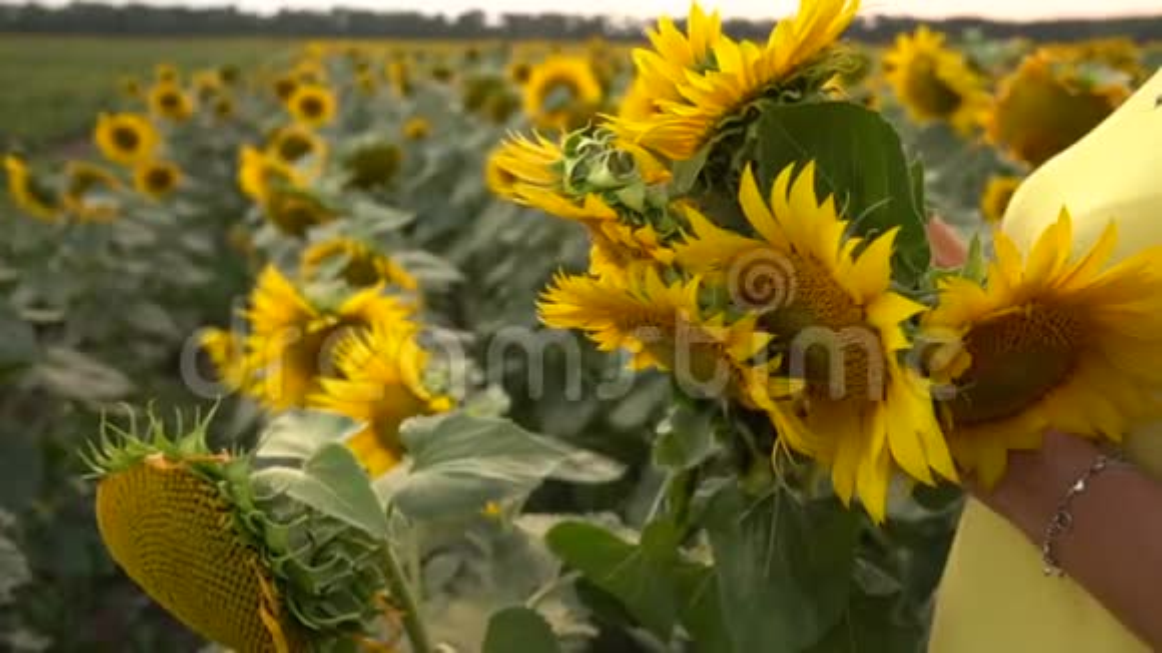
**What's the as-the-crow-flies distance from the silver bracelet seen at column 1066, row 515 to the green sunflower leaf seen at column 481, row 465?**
About 14.8 inches.

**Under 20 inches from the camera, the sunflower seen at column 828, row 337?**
no

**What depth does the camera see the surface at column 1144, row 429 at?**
It's roughly 46.8 inches from the lens.

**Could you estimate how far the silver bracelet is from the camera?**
46.6 inches from the camera.

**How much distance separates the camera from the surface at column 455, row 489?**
Estimated at 54.9 inches.

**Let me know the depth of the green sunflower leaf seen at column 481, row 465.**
That's 55.8 inches.

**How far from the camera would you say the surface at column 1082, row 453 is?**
Depth: 46.7 inches.

